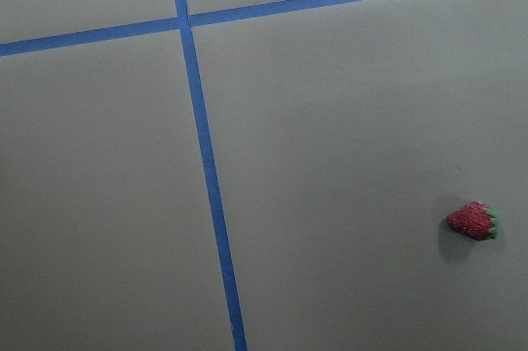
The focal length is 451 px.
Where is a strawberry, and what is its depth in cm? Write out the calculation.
Position in the image: (472, 219)
Edge pixels: (466, 236), (482, 204)
Span in the image = √((482 - 466)² + (236 - 204)²) = 36 px
Physical span ≈ 2.8 cm
Distance = focal length × physical span / span in the image = 451 × 2.8 / 36 = 35.1 cm
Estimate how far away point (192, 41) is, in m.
0.37
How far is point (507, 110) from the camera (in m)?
0.38
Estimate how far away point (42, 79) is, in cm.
36.2
